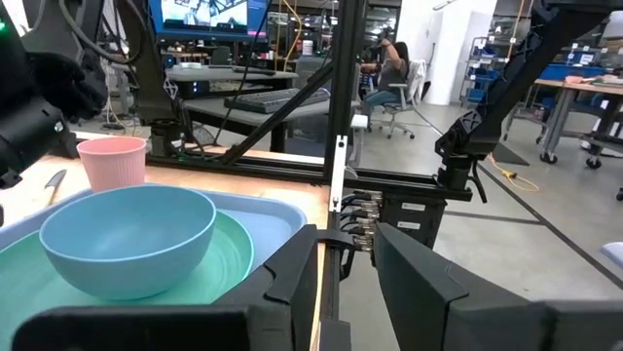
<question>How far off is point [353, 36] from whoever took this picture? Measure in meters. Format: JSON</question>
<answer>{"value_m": 0.543}</answer>
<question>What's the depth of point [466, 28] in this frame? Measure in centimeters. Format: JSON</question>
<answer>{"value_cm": 543.2}</answer>
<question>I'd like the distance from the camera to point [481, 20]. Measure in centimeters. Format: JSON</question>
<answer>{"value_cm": 539.9}</answer>
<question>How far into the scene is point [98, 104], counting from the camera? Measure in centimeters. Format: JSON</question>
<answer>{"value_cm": 32.1}</answer>
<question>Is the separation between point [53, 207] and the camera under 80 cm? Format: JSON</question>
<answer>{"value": true}</answer>
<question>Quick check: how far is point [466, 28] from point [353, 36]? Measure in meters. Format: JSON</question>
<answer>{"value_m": 6.011}</answer>
